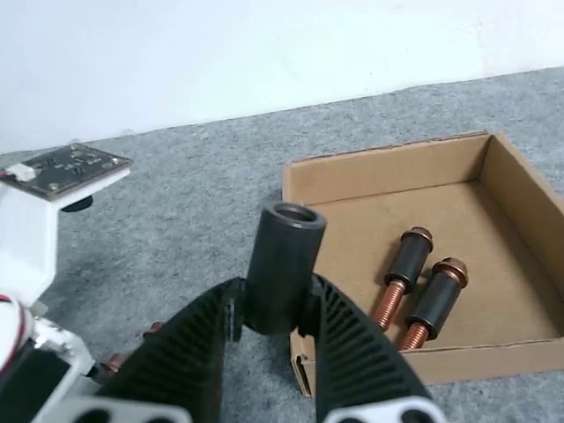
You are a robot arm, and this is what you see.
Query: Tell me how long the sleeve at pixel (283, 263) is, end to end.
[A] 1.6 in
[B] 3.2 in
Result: A
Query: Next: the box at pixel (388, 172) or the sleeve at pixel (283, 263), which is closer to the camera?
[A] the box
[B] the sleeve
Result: B
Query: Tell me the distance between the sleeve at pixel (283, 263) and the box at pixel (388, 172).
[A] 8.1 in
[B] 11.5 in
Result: A
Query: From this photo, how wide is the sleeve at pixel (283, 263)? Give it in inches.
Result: 0.8 in
